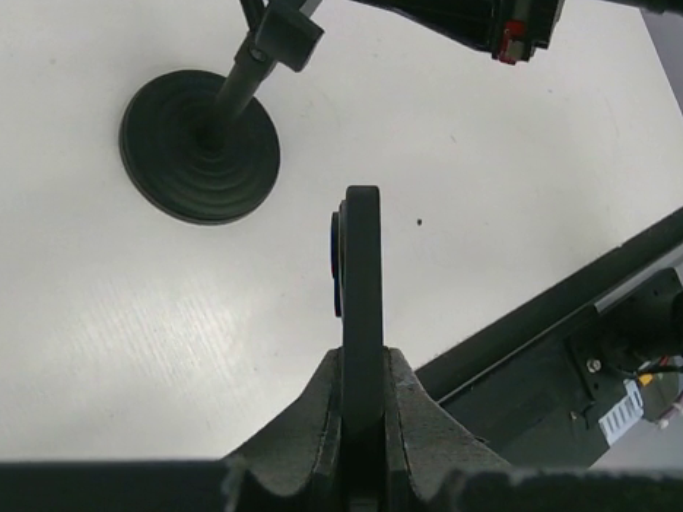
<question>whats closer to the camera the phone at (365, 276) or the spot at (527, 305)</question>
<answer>The phone at (365, 276)</answer>
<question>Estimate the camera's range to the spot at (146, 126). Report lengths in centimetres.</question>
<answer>39.4 cm</answer>
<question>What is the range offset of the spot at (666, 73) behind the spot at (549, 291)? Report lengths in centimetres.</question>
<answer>19.7 cm</answer>
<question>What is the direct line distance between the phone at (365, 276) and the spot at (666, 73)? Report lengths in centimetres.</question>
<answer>80.2 cm</answer>
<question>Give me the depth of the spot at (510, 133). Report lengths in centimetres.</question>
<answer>56.5 cm</answer>
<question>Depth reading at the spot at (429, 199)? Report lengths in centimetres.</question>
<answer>50.4 cm</answer>
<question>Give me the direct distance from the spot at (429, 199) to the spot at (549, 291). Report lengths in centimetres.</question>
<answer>15.9 cm</answer>
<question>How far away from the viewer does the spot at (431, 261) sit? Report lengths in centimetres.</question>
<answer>49.1 cm</answer>
